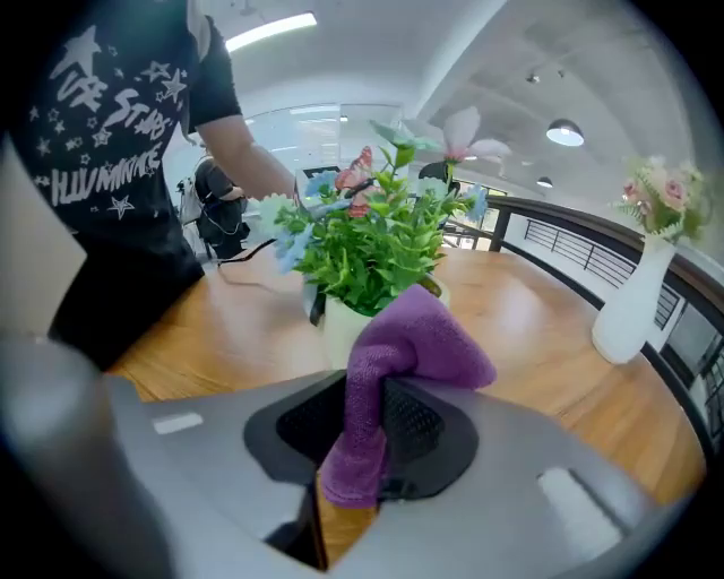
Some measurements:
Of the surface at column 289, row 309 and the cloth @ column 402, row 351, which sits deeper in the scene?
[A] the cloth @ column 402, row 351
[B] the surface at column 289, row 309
B
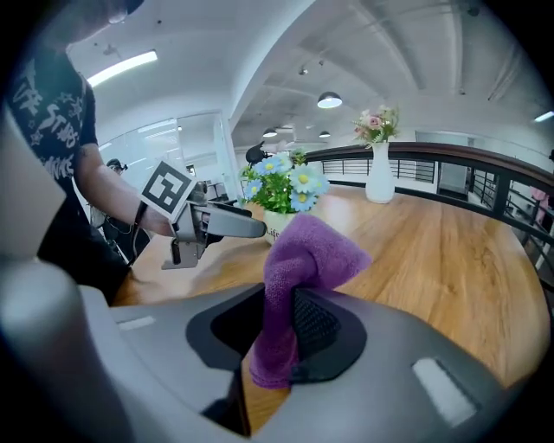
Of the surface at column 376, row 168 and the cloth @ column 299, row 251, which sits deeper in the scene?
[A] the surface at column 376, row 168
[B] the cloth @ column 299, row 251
A
